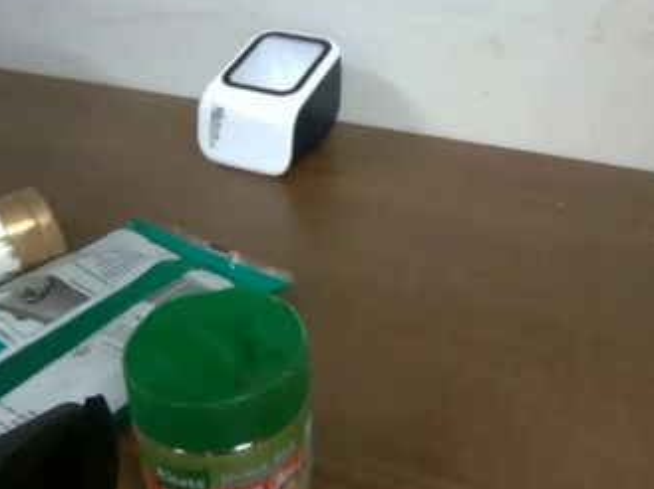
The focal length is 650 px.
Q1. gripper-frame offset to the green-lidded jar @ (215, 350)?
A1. 7.5 centimeters to the left, 7.3 centimeters down, 11.9 centimeters forward

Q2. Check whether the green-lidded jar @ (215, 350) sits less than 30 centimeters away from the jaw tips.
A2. yes

